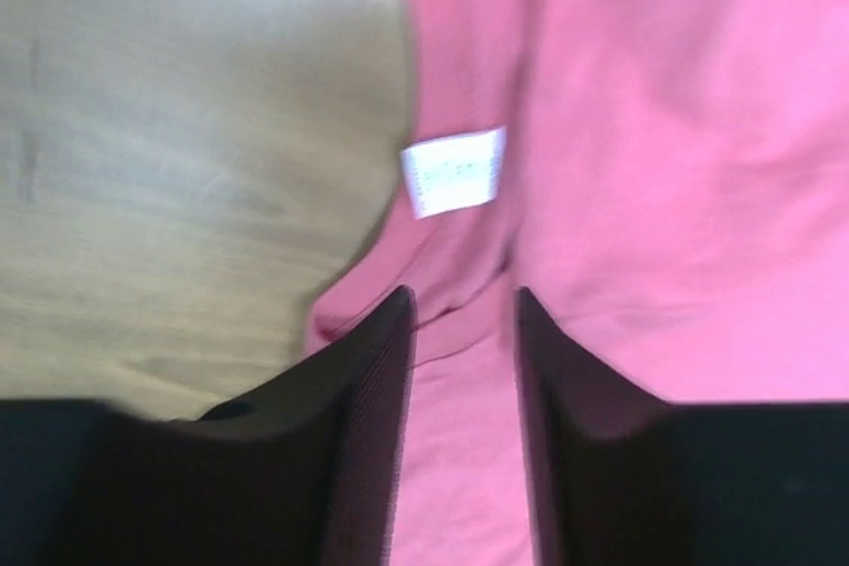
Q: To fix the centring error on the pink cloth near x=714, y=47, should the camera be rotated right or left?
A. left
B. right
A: B
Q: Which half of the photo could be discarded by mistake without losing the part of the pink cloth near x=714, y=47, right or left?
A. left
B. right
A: A
